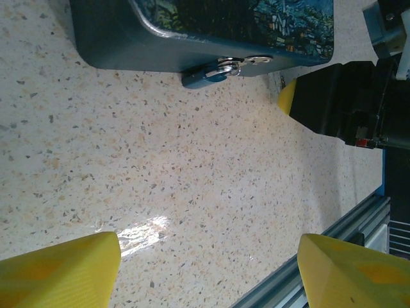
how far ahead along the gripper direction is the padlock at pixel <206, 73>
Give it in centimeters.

11.0

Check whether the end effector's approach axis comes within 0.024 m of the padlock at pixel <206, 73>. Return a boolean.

false

